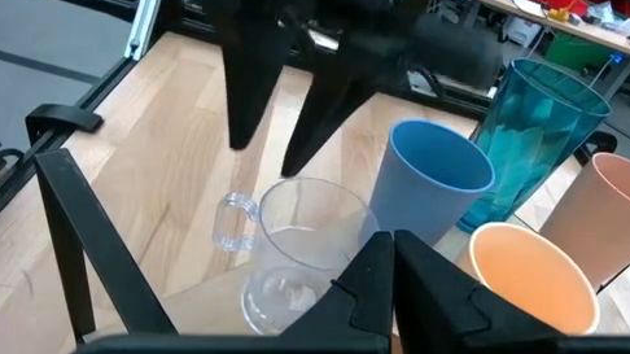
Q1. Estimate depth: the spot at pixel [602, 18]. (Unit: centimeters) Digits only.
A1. 237.0

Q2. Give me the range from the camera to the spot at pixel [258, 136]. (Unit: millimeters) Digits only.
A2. 509

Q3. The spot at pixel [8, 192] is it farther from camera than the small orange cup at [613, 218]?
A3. Yes

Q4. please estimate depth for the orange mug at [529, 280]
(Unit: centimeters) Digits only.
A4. 28.1

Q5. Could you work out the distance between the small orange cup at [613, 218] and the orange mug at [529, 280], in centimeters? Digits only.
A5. 7.7

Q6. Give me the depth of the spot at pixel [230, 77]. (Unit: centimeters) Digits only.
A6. 21.9

